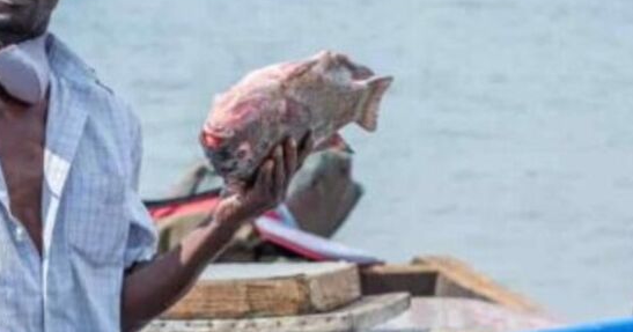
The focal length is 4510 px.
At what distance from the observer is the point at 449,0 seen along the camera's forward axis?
51617mm

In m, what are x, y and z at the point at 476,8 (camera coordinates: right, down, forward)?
(1.81, -1.78, 51.05)

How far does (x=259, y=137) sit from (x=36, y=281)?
0.78 metres

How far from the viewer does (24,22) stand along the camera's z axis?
9836 mm

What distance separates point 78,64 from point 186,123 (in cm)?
2672

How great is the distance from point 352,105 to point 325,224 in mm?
10566

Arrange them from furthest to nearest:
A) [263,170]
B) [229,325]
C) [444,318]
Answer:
[444,318] > [229,325] > [263,170]

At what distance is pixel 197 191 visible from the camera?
19.1 metres

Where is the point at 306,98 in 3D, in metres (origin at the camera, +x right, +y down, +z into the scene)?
(-0.02, -0.14, 9.52)

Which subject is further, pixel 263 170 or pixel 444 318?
pixel 444 318

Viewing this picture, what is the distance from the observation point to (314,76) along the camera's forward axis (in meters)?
9.55

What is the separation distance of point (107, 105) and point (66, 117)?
0.89 feet

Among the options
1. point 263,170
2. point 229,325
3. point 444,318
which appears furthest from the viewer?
point 444,318

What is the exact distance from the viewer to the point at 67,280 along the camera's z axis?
9.98 metres

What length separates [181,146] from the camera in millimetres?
34916

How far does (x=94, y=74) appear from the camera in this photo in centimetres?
1048

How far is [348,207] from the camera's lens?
21.0 m

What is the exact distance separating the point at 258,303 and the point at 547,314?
12.7 ft

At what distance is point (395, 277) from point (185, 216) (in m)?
1.33

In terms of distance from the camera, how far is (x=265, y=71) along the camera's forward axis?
9488 millimetres

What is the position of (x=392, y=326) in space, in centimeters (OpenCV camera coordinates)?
(27, 56, 1566)
